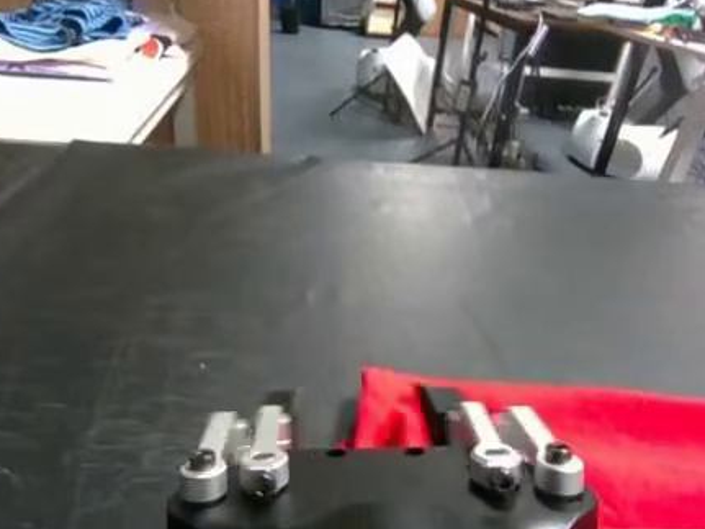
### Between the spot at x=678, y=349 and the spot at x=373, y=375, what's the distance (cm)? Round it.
Close to 20 centimetres.

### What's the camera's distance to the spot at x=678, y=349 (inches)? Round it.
Its depth is about 13 inches.

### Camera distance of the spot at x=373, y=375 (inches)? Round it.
It's roughly 10 inches from the lens.

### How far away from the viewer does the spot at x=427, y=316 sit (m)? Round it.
I'd say 0.33 metres.

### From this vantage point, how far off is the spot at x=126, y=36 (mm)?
That's 734 millimetres.

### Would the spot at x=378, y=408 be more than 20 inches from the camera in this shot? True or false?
false

